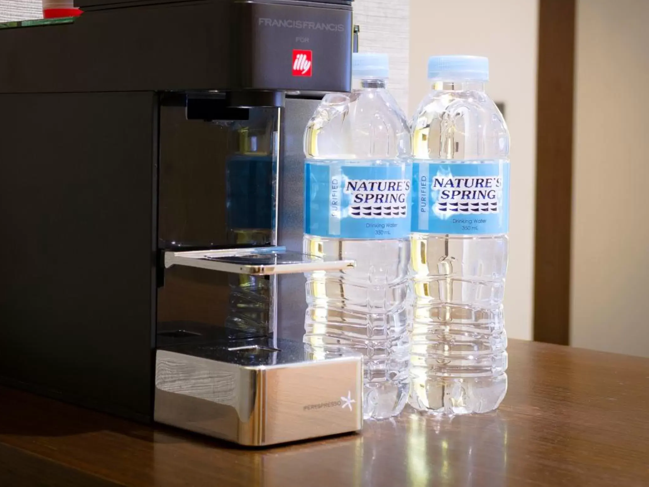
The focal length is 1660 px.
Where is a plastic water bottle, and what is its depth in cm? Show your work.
Pixel: (363, 231)
Edges: (354, 53), (371, 415)
Size in pixels = sqrt((371 - 354)^2 + (415 - 53)^2) = 362 px
Physical size ≈ 20.3 cm
Distance from the camera = focal length * physical size / size in pixels = 1660 * 20.3 / 362 = 93.1 cm
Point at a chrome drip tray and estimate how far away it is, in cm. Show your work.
Pixel: (258, 391)
Edges: (156, 385), (360, 394)
Size in pixels = sqrt((360 - 156)^2 + (394 - 385)^2) = 204 px
Physical size ≈ 10.5 cm
Distance from the camera = focal length * physical size / size in pixels = 1660 * 10.5 / 204 = 85.4 cm
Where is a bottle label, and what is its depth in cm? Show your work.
Pixel: (357, 199)
Edges: (305, 196), (409, 202)
Size in pixels = sqrt((409 - 305)^2 + (202 - 196)^2) = 104 px
Physical size ≈ 5.5 cm
Distance from the camera = focal length * physical size / size in pixels = 1660 * 5.5 / 104 = 87.8 cm
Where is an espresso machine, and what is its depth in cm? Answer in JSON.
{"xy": [151, 178], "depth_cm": 87.7}
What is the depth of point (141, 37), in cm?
88.5
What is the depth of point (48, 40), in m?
0.946
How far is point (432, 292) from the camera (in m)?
0.968
